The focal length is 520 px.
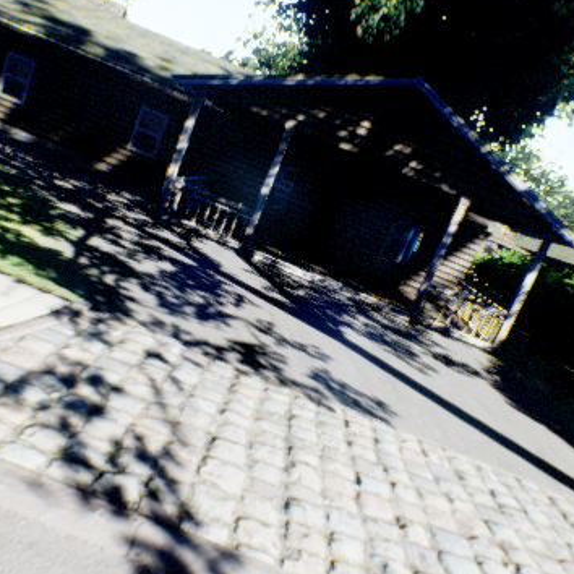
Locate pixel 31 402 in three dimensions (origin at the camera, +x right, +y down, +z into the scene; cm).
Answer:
(-207, 93, 430)

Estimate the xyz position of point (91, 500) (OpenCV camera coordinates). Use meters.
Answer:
(-1.31, 1.43, 3.58)

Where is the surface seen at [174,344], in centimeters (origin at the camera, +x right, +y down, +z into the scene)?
(-142, 71, 659)

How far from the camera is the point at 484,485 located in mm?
6181

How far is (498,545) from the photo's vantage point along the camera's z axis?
4951mm

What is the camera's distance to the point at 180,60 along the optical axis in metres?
20.0

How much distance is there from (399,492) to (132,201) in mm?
12168

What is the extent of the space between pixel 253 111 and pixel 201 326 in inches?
305

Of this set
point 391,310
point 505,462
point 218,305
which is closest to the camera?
point 505,462

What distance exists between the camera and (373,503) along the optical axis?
480 centimetres

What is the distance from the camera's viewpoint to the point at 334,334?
9999 millimetres

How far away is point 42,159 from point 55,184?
11.2 feet

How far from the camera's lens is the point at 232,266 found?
1212cm

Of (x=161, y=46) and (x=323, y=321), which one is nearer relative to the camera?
(x=323, y=321)

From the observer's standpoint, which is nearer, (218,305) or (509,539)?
(509,539)

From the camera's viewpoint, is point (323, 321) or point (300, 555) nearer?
point (300, 555)

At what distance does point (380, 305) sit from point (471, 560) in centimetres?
984

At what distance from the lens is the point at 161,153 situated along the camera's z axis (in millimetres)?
18593

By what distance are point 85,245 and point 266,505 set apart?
21.1ft

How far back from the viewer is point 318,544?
404 centimetres

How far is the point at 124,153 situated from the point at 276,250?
23.3 feet

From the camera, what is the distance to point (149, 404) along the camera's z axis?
493 centimetres

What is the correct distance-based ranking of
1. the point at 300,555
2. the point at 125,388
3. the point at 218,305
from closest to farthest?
the point at 300,555
the point at 125,388
the point at 218,305
